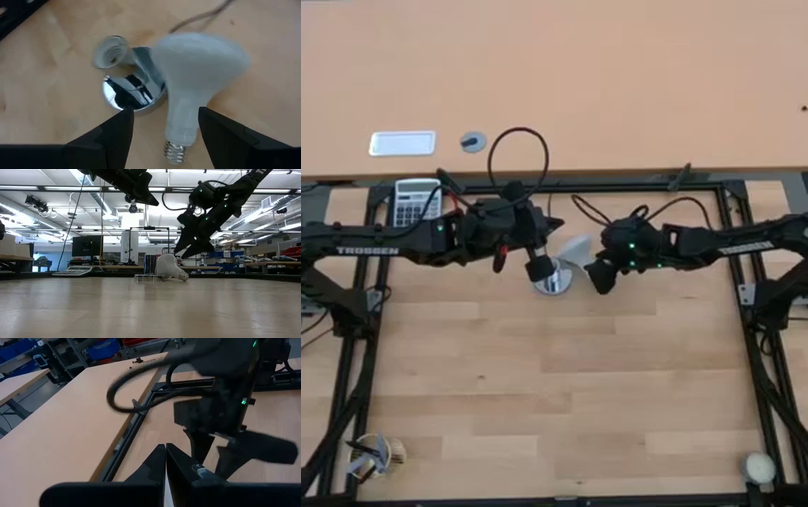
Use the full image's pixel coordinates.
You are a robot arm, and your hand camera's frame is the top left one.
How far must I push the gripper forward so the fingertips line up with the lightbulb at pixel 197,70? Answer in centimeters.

~2.9 centimetres

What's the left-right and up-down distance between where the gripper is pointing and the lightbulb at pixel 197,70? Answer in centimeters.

right by 2.8 centimetres, up by 2.2 centimetres

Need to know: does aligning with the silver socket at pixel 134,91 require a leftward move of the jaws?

yes

